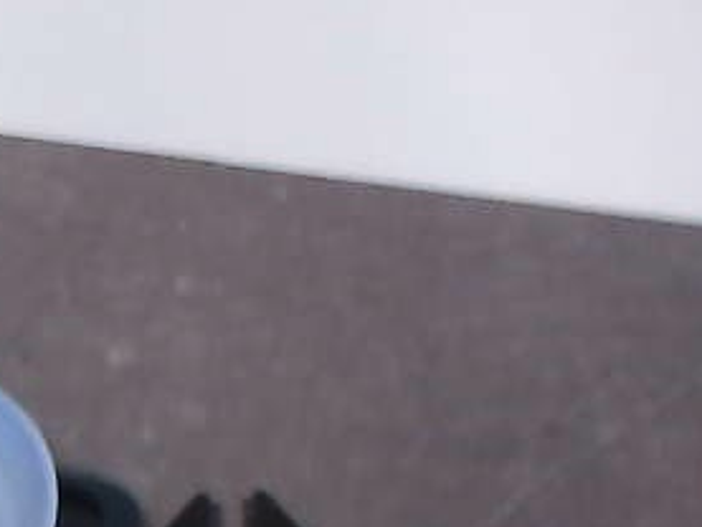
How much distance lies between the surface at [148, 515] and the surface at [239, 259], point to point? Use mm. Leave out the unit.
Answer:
233
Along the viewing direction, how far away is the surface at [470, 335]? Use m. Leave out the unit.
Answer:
0.568
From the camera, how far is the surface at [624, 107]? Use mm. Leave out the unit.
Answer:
740
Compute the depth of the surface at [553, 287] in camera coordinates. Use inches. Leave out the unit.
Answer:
25.2
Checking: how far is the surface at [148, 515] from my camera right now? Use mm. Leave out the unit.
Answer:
399
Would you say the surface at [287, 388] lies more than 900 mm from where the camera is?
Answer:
No.
